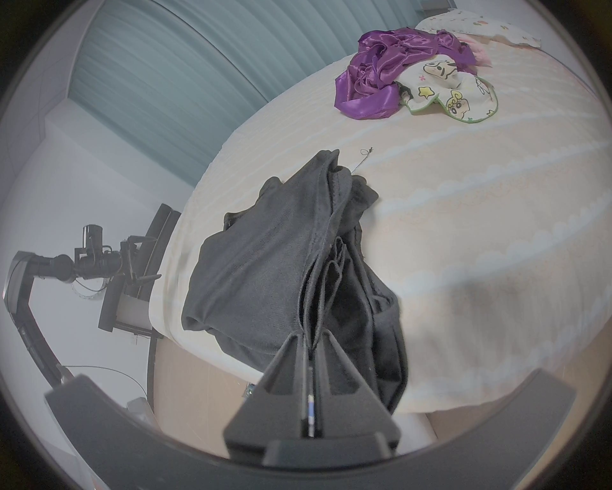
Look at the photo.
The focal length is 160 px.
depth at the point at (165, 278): 48 centimeters.
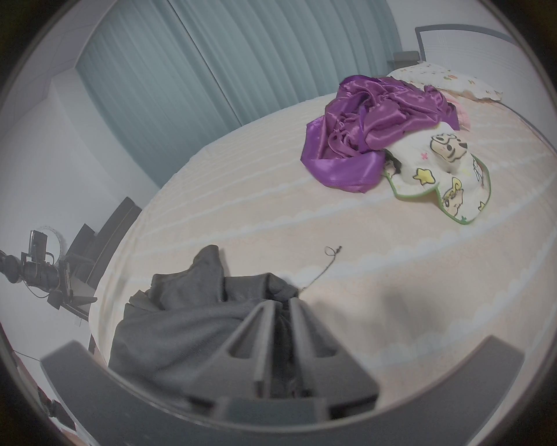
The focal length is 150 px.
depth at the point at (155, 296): 16 centimeters.
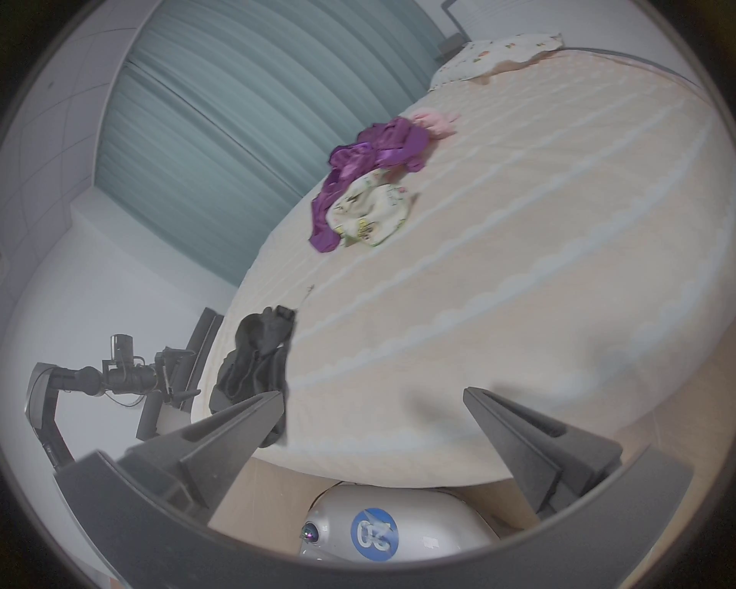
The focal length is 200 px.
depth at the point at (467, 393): 9 centimeters.
